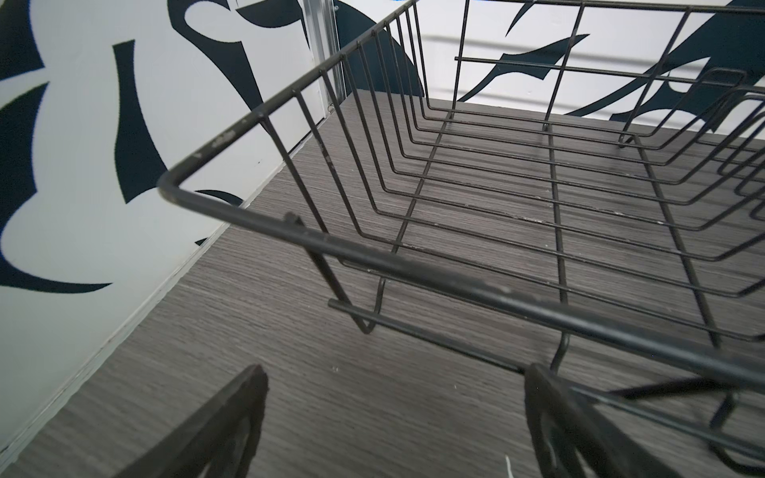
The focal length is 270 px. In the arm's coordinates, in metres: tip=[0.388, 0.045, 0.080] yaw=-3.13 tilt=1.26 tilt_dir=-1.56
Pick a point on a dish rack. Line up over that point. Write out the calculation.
Dish rack: pixel (609, 160)
Spot straight below the gripper: (391, 423)
Gap right in the image ≈ 0.239 m
Gap up in the image ≈ 0.224 m
Image right, in the arm's axes = (cos(yaw), sin(yaw)) = (cos(-3.13), sin(-3.13)) = (-1.000, -0.012)
Image up, in the arm's axes = (-sin(yaw), cos(yaw)) = (0.012, -1.000)
Move = gap right · image right + gap up · image up = 0.239 · (-1.000, -0.012) + 0.224 · (0.012, -1.000) = (-0.236, -0.227) m
Target = tip + move = (0.388, 0.045) + (-0.236, -0.227) = (0.152, -0.182) m
Length of the move = √((-0.236)² + (-0.227)²) = 0.327 m
Lined up to begin with (within 0.02 m)? 0.327 ≥ 0.02, so no
